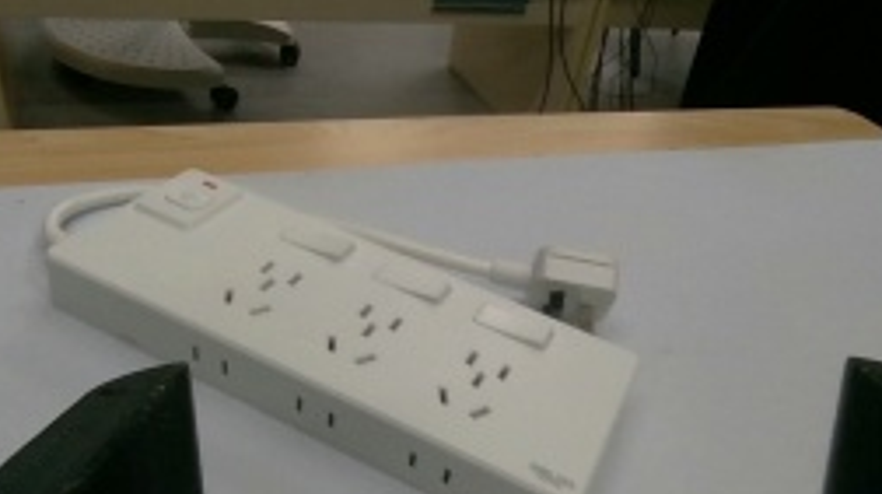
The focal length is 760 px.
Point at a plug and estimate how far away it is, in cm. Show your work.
Location: (572, 285)
Edges: (534, 279), (613, 295)
Size in the image = sqrt((613 - 534)^2 + (295 - 279)^2) = 81 px
True size: about 3.4 cm
Depth = focal length * true size / size in the image = 760 * 3.4 / 81 = 31.9 cm
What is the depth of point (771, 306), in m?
0.38
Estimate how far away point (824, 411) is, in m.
0.33
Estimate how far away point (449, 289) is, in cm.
30.1
